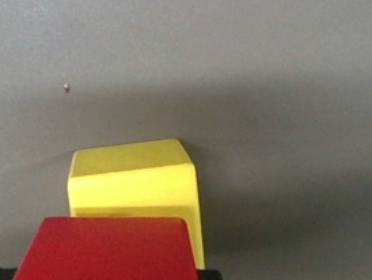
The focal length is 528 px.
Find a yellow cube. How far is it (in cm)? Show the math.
Location: (135, 180)
Edge pixels: (71, 213), (199, 202)
Apparent size = sqrt((199 - 71)**2 + (213 - 202)**2) = 128 px
Physical size ~ 4.6 cm
Distance = focal length * physical size / apparent size = 528 * 4.6 / 128 = 19.0 cm
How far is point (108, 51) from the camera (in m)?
0.231
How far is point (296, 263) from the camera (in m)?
0.253
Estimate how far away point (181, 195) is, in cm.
18.6
